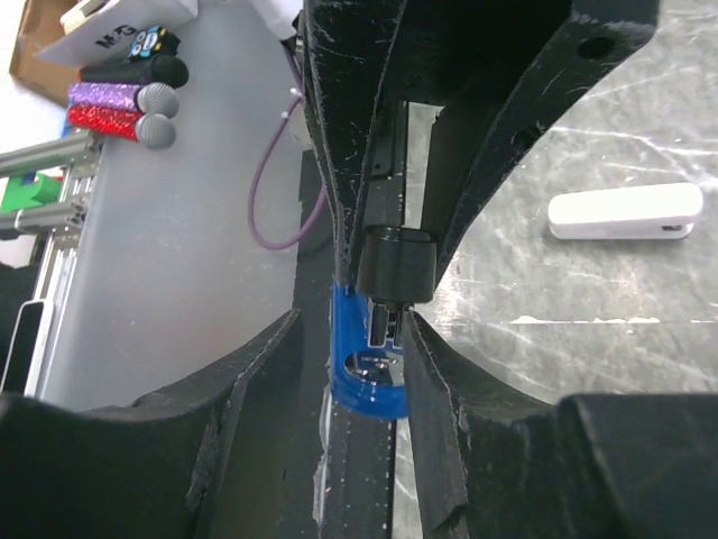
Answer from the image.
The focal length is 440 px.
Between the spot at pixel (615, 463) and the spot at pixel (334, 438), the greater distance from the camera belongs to the spot at pixel (334, 438).
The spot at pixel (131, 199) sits 63 cm from the camera.
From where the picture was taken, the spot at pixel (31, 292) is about 67 cm away.
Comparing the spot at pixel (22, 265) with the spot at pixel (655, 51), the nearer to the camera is the spot at pixel (655, 51).
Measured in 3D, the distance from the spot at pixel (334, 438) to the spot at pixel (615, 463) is 42 cm.
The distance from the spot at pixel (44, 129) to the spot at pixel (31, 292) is 162 cm.
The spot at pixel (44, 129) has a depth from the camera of 189 cm.
